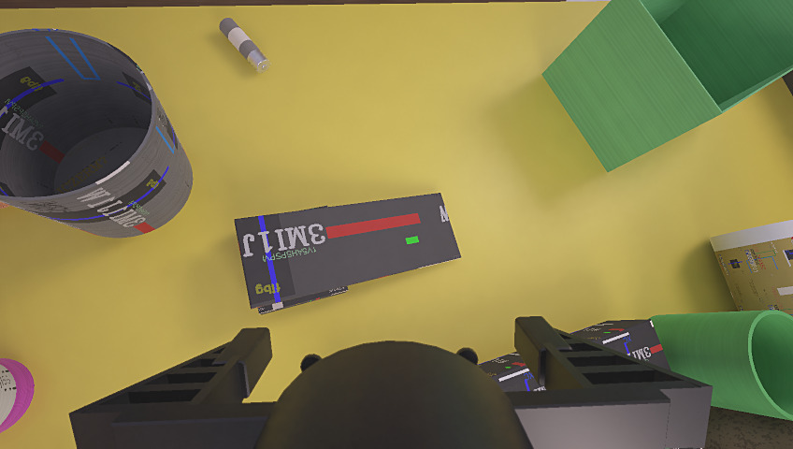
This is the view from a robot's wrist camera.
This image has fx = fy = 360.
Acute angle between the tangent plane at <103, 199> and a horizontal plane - 87 degrees
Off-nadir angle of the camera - 22 degrees
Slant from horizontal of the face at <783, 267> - 47 degrees
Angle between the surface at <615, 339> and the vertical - 89 degrees
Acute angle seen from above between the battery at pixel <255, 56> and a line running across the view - 47 degrees
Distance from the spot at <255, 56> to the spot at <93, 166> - 15 cm
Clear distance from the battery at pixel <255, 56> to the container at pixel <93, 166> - 9 cm
